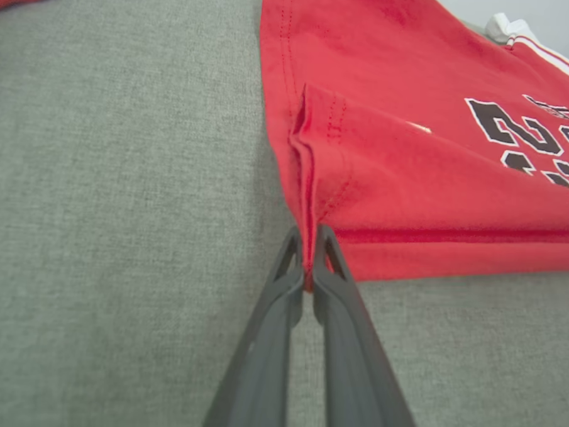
**Quick one: depth of the spot at (x=56, y=338)?**
93 mm

**Give me the range from the camera to the spot at (x=189, y=324).**
101 mm

**Is the spot at (x=30, y=423) nearer to the camera than the spot at (x=22, y=204), or the other way round?**
the spot at (x=30, y=423)

**What's the camera depth reading for the spot at (x=465, y=253)?**
130 mm

**Say the depth of the spot at (x=165, y=332).**
99 mm

